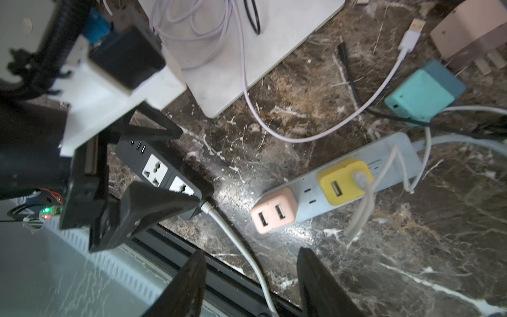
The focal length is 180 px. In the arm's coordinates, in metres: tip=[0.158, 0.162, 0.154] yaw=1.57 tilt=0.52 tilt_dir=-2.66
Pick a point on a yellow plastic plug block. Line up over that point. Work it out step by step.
Yellow plastic plug block: at (342, 190)
Where the gripper would land: (274, 214)
Gap right in the picture ≈ 0.058 m
Gap up in the picture ≈ 0.024 m
Picture right, in the arm's axes = (cos(yaw), sin(yaw)) = (cos(1.57), sin(1.57)) = (0.001, 1.000)
Picture up, in the arm's axes = (-sin(yaw), cos(yaw)) = (-1.000, 0.001)
Move = gap right * picture right + gap up * picture up = 0.058 * (0.001, 1.000) + 0.024 * (-1.000, 0.001) = (-0.024, 0.058) m
Goal = tip + move = (0.158, 0.162) + (-0.024, 0.058) = (0.134, 0.220) m
Length of the move = sqrt((-0.024)^2 + 0.058^2) = 0.063 m
Lined up to begin with (within 0.02 m)? 0.063 >= 0.02, so no
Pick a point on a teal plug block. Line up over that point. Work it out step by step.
Teal plug block: at (432, 88)
Where the gripper would land: (274, 214)
Gap right in the picture ≈ 0.146 m
Gap up in the picture ≈ 0.112 m
Picture right, in the arm's axes = (cos(yaw), sin(yaw)) = (cos(1.57), sin(1.57)) = (0.001, 1.000)
Picture up, in the arm's axes = (-sin(yaw), cos(yaw)) = (-1.000, 0.001)
Move = gap right * picture right + gap up * picture up = 0.146 * (0.001, 1.000) + 0.112 * (-1.000, 0.001) = (-0.112, 0.146) m
Goal = tip + move = (0.158, 0.162) + (-0.112, 0.146) = (0.046, 0.308) m
Length of the move = sqrt((-0.112)^2 + 0.146^2) = 0.184 m
Lined up to begin with (within 0.02 m)? 0.184 >= 0.02, so no
